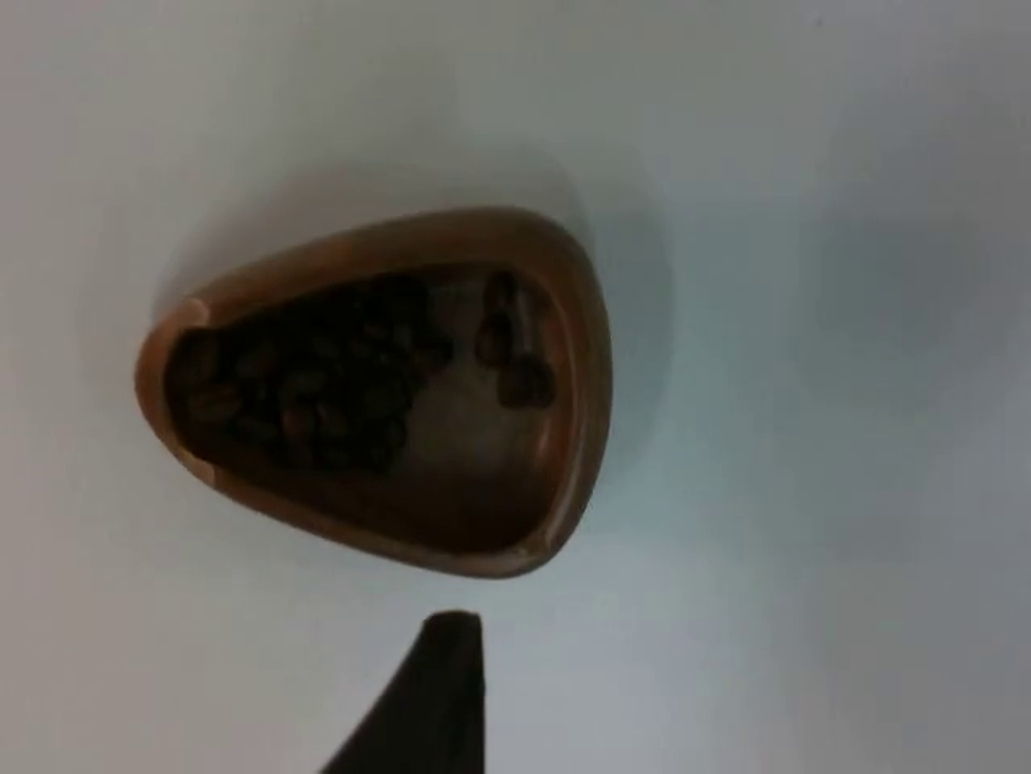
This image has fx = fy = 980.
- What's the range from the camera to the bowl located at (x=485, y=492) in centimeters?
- The bowl located at (x=485, y=492) sits 21.6 cm from the camera.
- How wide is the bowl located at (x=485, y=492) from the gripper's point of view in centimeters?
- The span of the bowl located at (x=485, y=492) from edge to edge is 6.7 cm.
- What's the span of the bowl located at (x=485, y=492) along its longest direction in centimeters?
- Measured end to end, the bowl located at (x=485, y=492) is approximately 9.6 cm.
